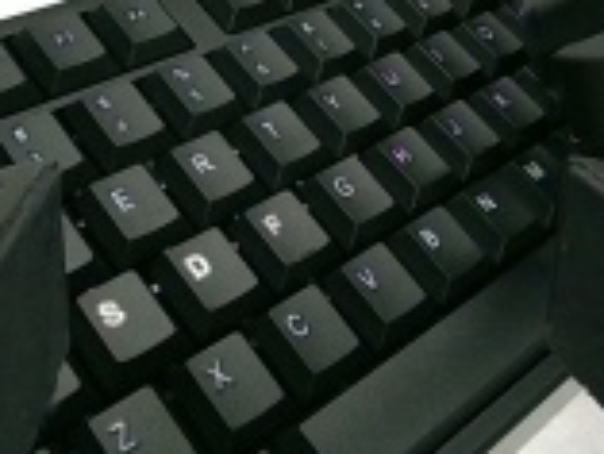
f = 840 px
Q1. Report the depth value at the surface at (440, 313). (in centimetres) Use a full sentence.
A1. Looking through the camera, the surface at (440, 313) is about 17.3 cm away.

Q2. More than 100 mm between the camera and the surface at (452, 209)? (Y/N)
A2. Y

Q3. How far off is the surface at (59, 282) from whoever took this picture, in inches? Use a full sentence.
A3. The surface at (59, 282) lies at roughly 4.0 in from the camera.

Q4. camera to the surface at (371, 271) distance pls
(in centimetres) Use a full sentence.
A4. In camera coordinates, the surface at (371, 271) has a depth of 16.6 cm.

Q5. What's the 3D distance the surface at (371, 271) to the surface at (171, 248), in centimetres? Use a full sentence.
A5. The actual distance between the surface at (371, 271) and the surface at (171, 248) is close to 3.9 cm.

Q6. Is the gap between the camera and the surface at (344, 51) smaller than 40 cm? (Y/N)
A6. Y

